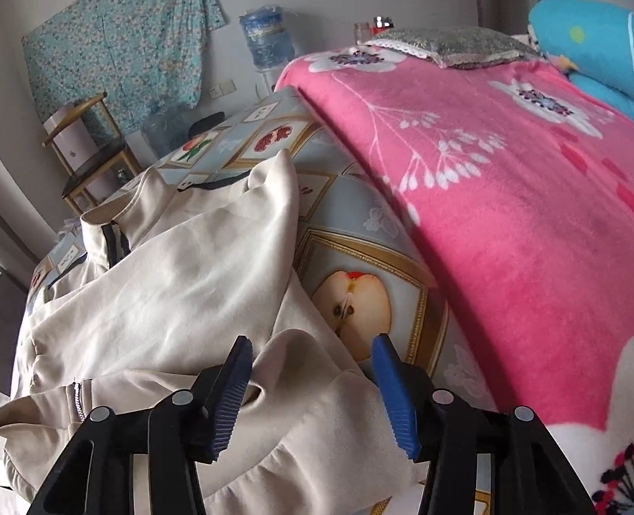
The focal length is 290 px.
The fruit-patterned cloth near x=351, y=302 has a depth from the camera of 0.18m.
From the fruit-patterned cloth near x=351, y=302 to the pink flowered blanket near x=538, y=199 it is 0.18m.
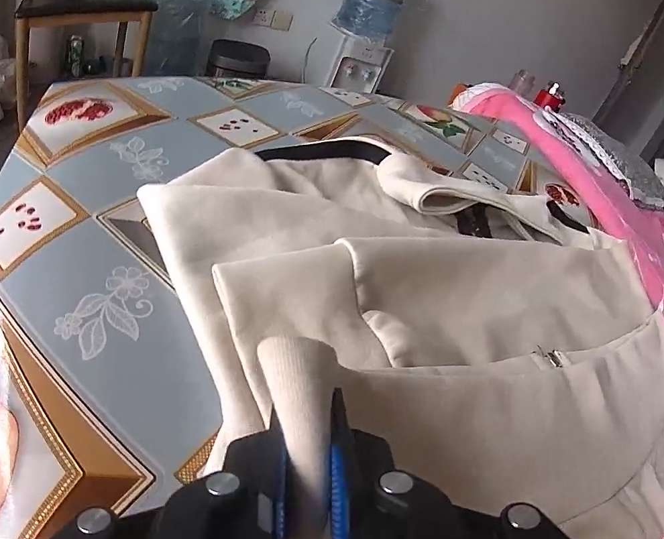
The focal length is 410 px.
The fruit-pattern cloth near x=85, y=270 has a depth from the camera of 0.18m.
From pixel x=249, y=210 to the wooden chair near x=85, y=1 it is 1.09m.
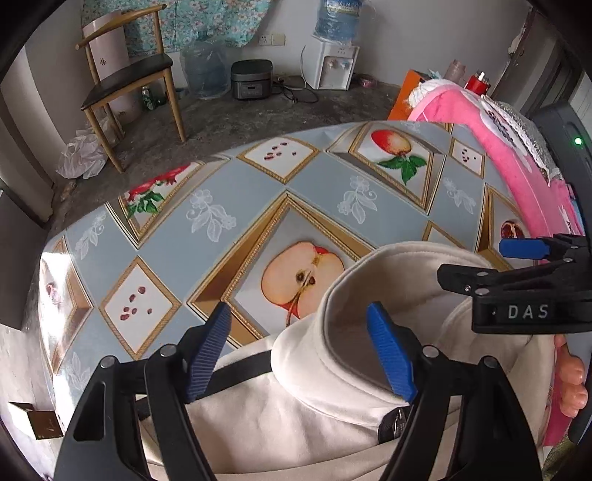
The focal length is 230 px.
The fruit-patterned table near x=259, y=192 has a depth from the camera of 0.21m.
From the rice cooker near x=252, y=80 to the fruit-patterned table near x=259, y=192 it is 1.12m.
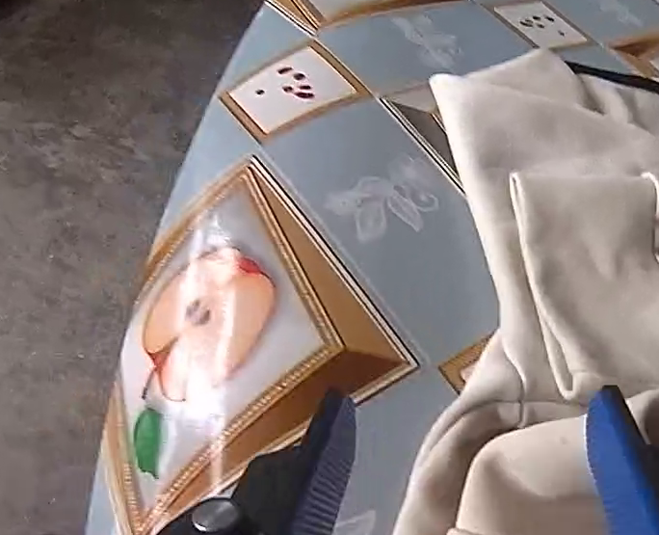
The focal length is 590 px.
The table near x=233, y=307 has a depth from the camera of 0.23m.
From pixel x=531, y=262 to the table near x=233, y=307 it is 0.12m.
